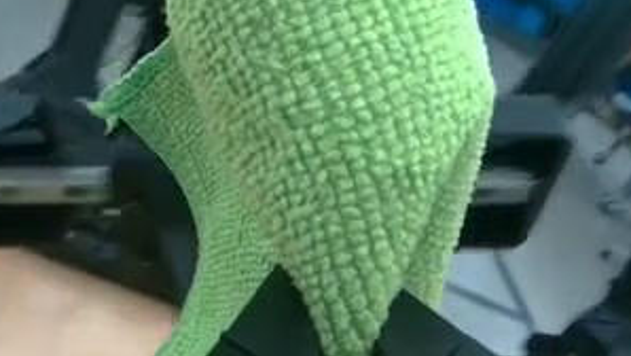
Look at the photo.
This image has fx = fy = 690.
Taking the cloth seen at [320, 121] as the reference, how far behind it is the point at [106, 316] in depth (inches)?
About 20.4 in.

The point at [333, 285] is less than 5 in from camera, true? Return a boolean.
True

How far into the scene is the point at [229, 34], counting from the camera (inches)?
About 3.6 in.

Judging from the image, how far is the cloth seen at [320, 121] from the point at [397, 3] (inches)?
About 0.7 in.

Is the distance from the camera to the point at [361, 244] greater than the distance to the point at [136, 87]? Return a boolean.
False

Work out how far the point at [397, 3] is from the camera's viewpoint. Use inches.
About 3.6 in.

